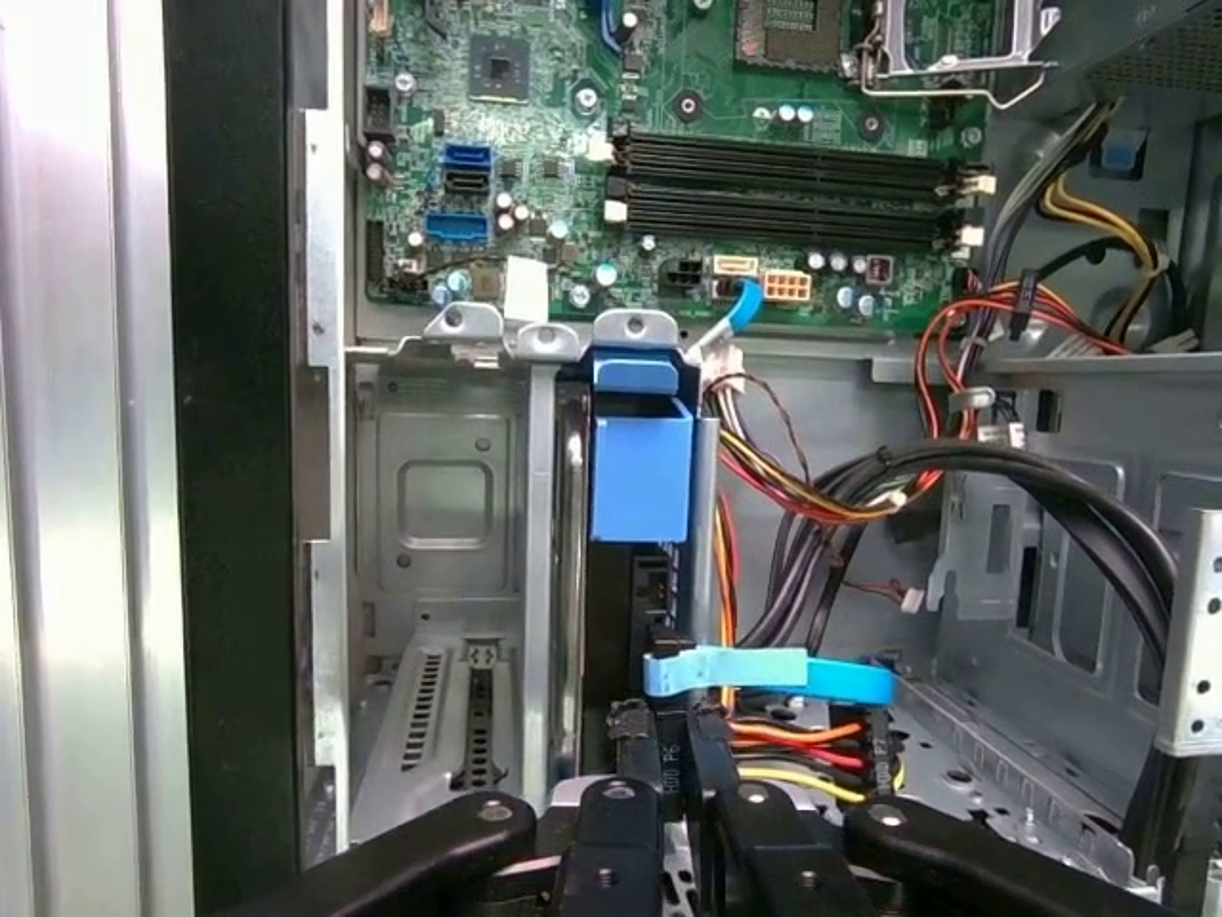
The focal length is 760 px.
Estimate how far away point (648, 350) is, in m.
0.15
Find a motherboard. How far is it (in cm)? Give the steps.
Pixel: (663, 151)
Opposite edges: (361, 152), (976, 169)
Span in the image = √((976 - 361)² + (169 - 152)²) = 615 px
Real span ≈ 23.5 cm
Depth = focal length × real span / span in the image = 760 × 23.5 / 615 = 29.0 cm
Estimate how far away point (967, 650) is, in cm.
31.8
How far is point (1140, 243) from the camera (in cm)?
26.7
